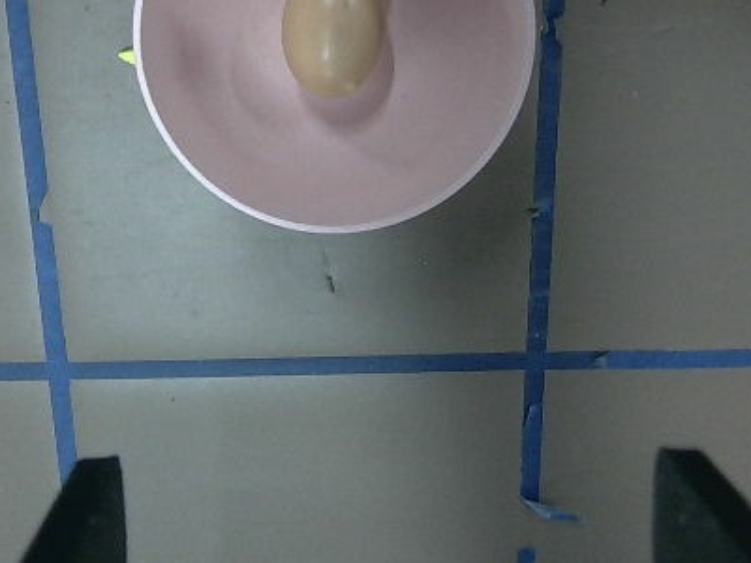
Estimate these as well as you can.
wrist-cam fingertip alignment to the egg (metres; positive means right and down) = [-0.01, -0.09]
gap fingertips the pink bowl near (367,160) (metres) = 0.23
